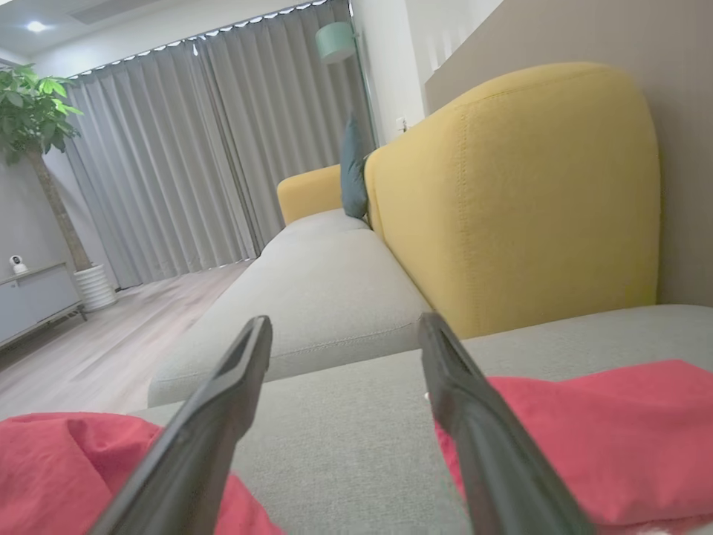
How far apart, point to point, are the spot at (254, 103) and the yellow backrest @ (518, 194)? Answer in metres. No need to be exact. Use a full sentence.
Going straight from the spot at (254, 103) to the yellow backrest @ (518, 194) covers 3.5 metres.
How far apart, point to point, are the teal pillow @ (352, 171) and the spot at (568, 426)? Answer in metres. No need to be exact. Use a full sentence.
Going straight from the teal pillow @ (352, 171) to the spot at (568, 426) covers 1.7 metres.
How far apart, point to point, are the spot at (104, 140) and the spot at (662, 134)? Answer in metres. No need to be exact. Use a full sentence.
Going straight from the spot at (104, 140) to the spot at (662, 134) covers 4.2 metres.
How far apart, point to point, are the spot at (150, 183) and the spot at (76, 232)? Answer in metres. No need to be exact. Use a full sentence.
Going straight from the spot at (150, 183) to the spot at (76, 232) covers 0.8 metres.
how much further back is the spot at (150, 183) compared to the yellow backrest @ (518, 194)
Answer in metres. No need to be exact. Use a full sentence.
The difference in camera distance, the spot at (150, 183) minus the yellow backrest @ (518, 194), is 3.1 metres.
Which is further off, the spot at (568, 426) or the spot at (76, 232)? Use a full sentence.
Of the spot at (568, 426) and the spot at (76, 232), the one with the larger depth is the spot at (76, 232).
